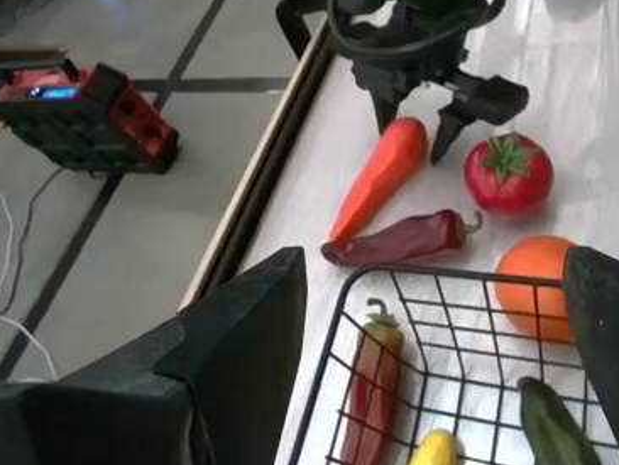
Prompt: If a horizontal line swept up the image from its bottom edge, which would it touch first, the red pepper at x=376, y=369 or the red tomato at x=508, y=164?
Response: the red pepper

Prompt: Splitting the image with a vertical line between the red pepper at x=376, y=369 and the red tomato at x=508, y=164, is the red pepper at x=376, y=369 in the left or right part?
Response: left

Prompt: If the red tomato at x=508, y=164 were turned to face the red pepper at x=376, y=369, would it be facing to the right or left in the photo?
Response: left

